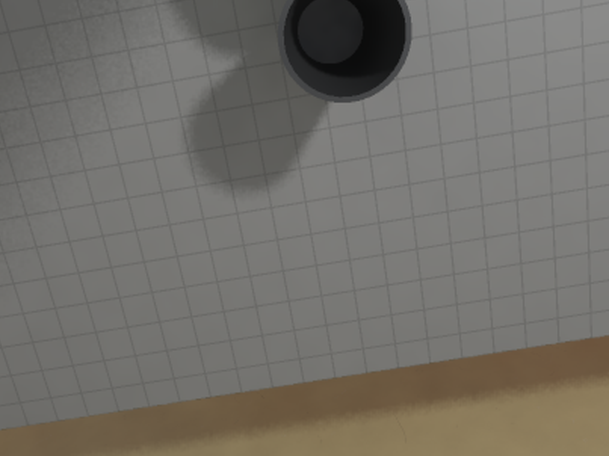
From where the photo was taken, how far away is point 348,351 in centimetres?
48.3

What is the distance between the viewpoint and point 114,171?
43.2cm

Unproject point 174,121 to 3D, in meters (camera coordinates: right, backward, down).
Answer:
(-0.086, -0.423, -0.071)

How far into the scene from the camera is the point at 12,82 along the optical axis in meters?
0.410

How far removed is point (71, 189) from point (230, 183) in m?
0.109

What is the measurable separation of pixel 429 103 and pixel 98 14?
0.722 feet

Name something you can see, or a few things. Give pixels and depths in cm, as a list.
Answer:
- cup (345, 32): 40.6 cm

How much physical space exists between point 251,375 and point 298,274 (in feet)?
0.293

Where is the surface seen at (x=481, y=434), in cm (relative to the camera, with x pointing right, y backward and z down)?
(18.2, -67.7, 21.2)

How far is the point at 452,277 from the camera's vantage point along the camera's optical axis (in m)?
0.468

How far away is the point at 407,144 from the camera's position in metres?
0.435

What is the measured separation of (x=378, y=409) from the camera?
29.20 inches

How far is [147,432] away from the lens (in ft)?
2.518

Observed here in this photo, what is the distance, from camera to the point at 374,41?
1.247 feet

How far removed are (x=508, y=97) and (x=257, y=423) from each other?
48.8 centimetres
